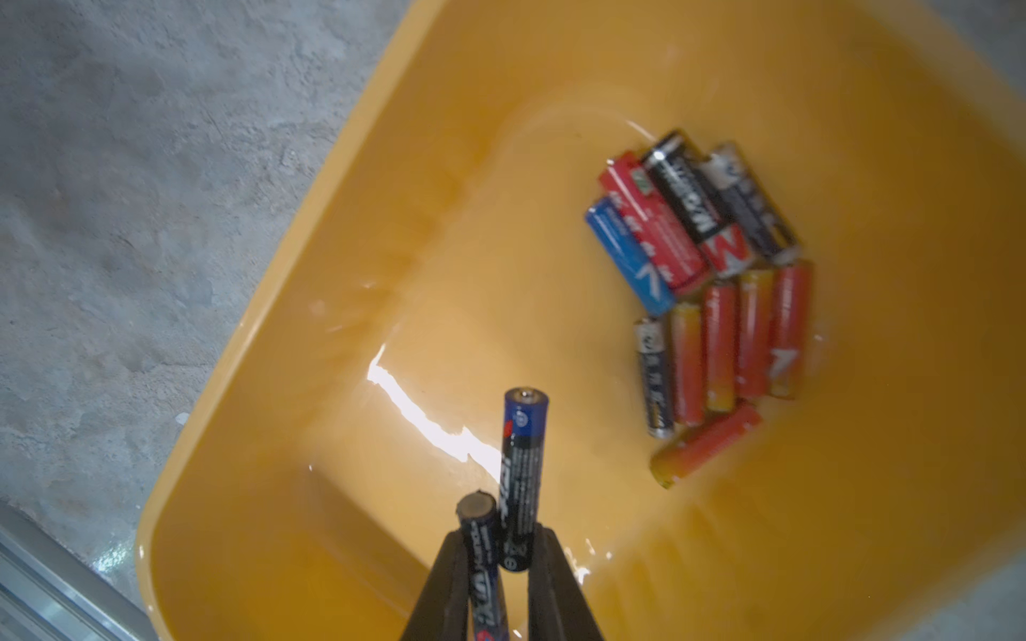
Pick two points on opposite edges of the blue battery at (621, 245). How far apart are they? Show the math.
True size ≈ 4.5 cm
Edges: (594, 204), (665, 312)
Size in the image = √((665 - 594)² + (312 - 204)²) = 129 px
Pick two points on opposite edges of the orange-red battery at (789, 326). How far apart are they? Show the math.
True size ≈ 4.5 cm
Edges: (784, 397), (794, 263)
Size in the image = √((794 - 784)² + (397 - 263)²) = 134 px
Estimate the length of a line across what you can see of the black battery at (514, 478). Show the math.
True size ≈ 1.1 cm
Edges: (499, 478), (540, 480)
Size in the image = √((540 - 499)² + (480 - 478)²) = 41 px
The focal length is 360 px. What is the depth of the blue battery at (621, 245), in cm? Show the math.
Depth = focal length × true size / size in the image = 360 × 4.5 / 129 = 12.6 cm
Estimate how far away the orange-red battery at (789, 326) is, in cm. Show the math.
Depth = focal length × true size / size in the image = 360 × 4.5 / 134 = 12.1 cm
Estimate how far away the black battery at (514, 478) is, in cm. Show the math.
Depth = focal length × true size / size in the image = 360 × 1.1 / 41 = 9.7 cm
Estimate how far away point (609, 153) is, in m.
0.13
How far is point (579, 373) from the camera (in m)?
0.15
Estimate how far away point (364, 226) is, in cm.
10.8
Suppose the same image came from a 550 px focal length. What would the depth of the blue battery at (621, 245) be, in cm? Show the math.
Depth = focal length × true size / size in the image = 550 × 4.5 / 129 = 19.2 cm
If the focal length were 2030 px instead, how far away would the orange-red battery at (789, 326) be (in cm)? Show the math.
Depth = focal length × true size / size in the image = 2030 × 4.5 / 134 = 68.2 cm
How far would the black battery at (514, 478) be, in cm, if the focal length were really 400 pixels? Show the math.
Depth = focal length × true size / size in the image = 400 × 1.1 / 41 = 10.7 cm
